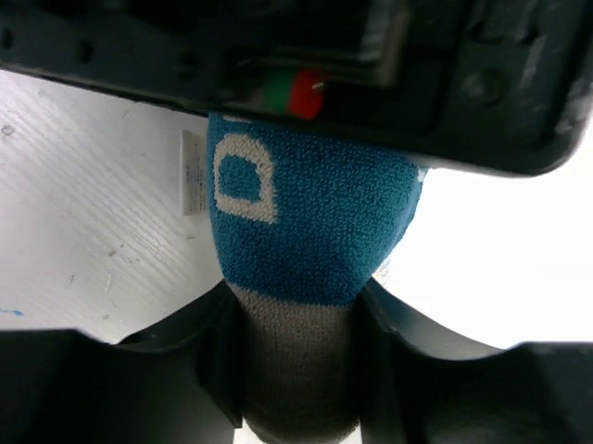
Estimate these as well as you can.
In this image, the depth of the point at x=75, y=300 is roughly 17.0cm.
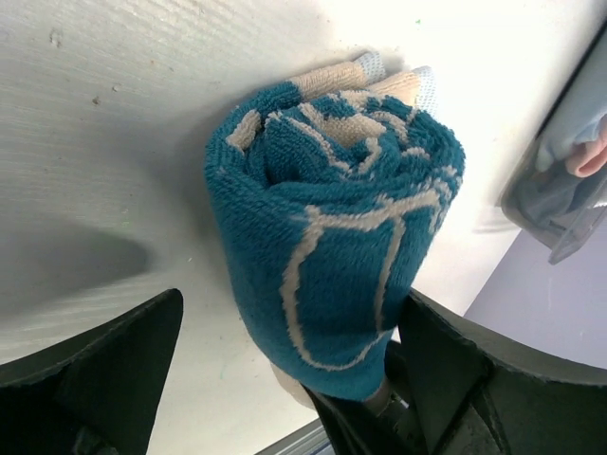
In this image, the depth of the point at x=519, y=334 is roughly 71.9cm.
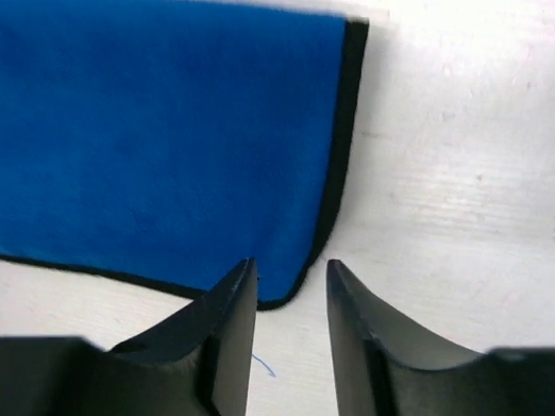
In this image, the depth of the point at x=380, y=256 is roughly 20.9cm.
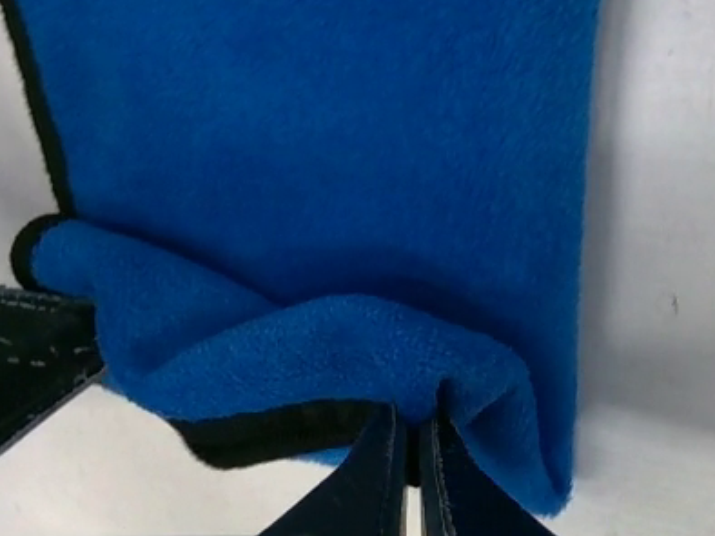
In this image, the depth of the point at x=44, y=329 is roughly 18.3cm.
